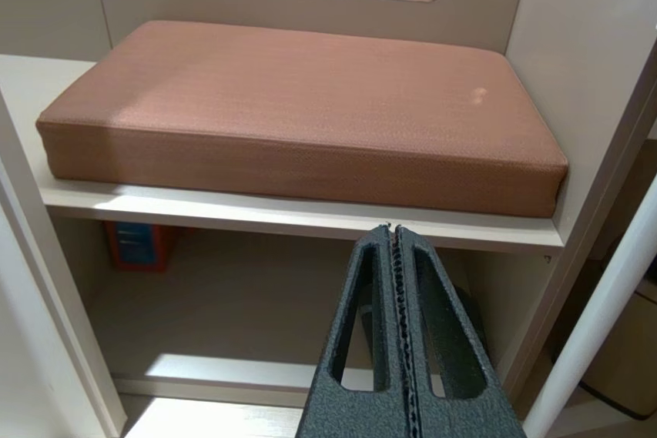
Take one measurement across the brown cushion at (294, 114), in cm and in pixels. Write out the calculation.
Real span ≈ 67.6 cm
Edge pixels: (61, 95), (551, 135)
Span in the image = √((551 − 61)² + (135 − 95)²) = 492 px
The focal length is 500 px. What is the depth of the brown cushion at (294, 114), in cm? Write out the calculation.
Depth = focal length × real span ÷ span in the image = 500 × 67.6 ÷ 492 = 68.7 cm
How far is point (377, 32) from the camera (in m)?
0.949
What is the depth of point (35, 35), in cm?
98.0
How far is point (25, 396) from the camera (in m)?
0.748
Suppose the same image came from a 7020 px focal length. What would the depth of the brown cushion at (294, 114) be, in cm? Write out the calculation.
Depth = focal length × real span ÷ span in the image = 7020 × 67.6 ÷ 492 = 964.5 cm
